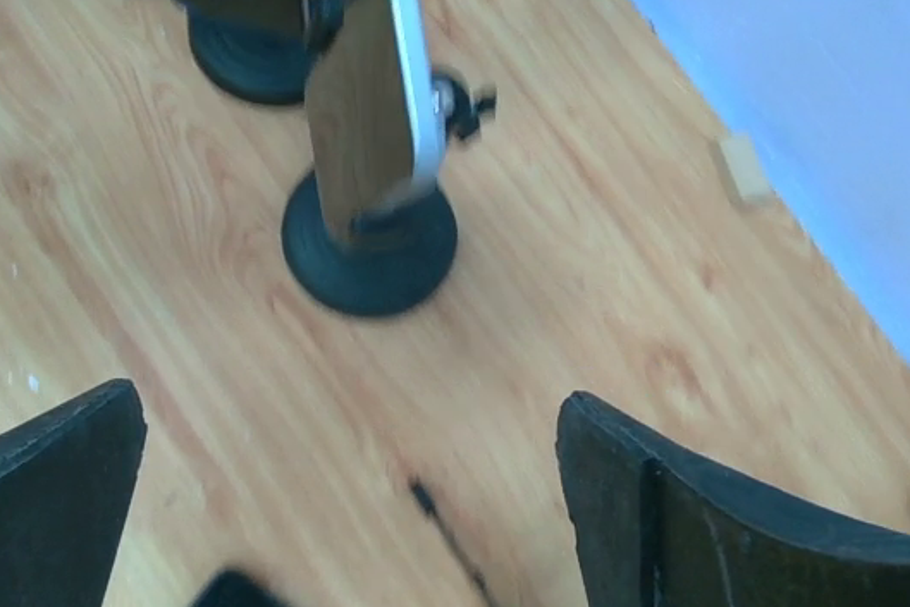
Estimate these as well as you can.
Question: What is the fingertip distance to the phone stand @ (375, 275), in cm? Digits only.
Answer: 31.2

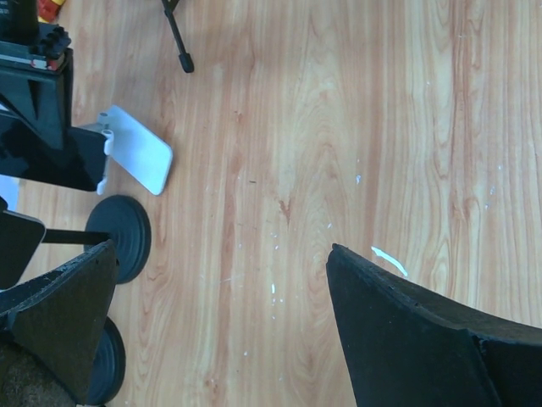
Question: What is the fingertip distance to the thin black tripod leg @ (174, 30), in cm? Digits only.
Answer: 34.8

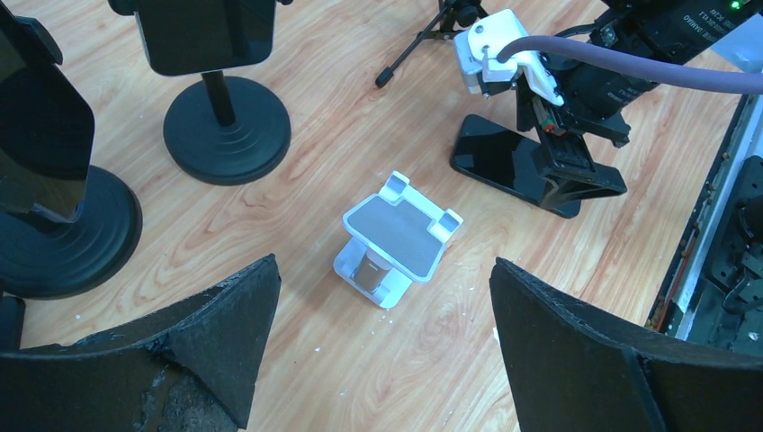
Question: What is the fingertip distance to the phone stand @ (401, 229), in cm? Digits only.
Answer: 11.6

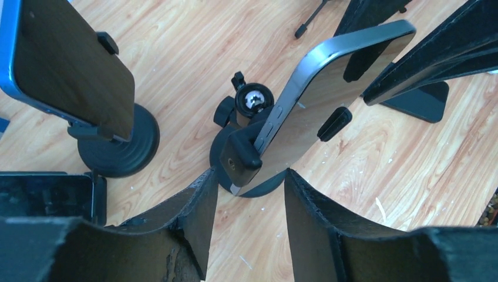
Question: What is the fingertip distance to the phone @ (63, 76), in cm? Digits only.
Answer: 12.5

